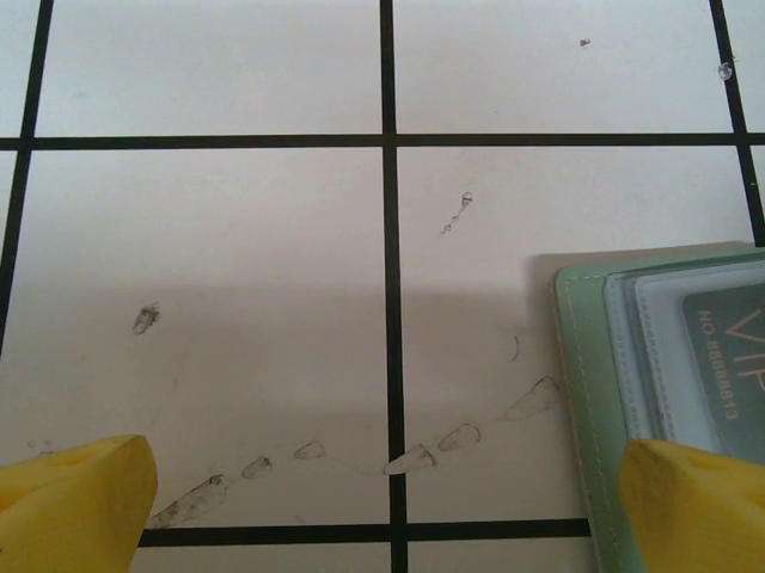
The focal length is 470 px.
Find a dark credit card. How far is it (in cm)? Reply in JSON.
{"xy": [723, 319], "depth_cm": 11.4}
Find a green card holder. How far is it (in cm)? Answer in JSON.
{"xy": [586, 346], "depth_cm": 11.9}
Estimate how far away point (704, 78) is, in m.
0.136
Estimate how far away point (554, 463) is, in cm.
11.4
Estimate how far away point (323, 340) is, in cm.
11.9
